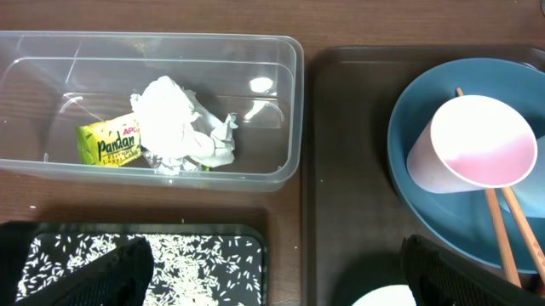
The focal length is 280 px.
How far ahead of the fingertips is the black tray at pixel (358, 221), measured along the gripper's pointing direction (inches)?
5.9 inches

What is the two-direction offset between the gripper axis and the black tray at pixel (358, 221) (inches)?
3.4 inches to the right and 4.5 inches down

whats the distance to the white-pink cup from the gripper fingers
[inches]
9.7 inches

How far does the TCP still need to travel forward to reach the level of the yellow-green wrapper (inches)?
8.4 inches

